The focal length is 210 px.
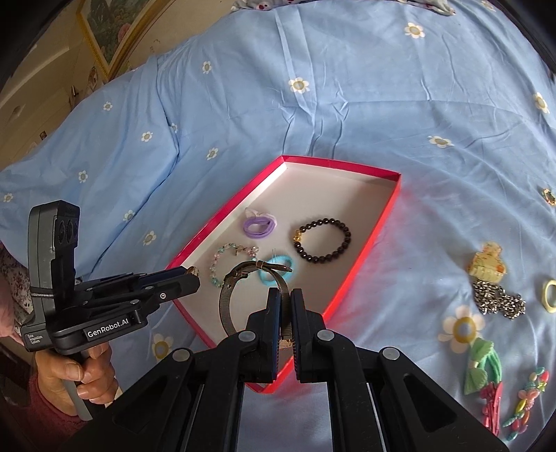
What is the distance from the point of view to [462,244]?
166 mm

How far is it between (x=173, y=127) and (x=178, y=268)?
0.745 metres

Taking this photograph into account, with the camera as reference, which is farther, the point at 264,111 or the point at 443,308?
the point at 264,111

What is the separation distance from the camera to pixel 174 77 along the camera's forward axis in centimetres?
54.3

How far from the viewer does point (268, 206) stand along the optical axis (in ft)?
1.052

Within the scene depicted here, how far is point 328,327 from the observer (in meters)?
0.175

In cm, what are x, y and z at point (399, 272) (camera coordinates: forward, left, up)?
(18.3, -11.3, -3.3)

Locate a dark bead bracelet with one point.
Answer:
[323,239]

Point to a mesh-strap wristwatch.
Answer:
(228,298)

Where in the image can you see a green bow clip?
(481, 368)

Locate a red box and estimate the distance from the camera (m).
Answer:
(380, 222), 0.209 m

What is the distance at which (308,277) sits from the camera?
0.219 m

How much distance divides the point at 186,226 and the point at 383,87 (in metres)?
0.503

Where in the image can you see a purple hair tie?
[259,224]

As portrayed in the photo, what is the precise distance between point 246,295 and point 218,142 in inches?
20.59

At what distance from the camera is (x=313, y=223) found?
26.1cm

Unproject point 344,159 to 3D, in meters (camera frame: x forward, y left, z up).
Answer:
(0.323, -0.101, 0.130)

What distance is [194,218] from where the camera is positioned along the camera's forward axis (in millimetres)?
395

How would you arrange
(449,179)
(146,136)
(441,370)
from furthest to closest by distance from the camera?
(146,136)
(449,179)
(441,370)

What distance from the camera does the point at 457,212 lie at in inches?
7.35

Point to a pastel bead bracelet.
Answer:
(217,264)

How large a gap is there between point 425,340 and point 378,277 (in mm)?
78

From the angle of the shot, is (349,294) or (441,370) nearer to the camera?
(441,370)
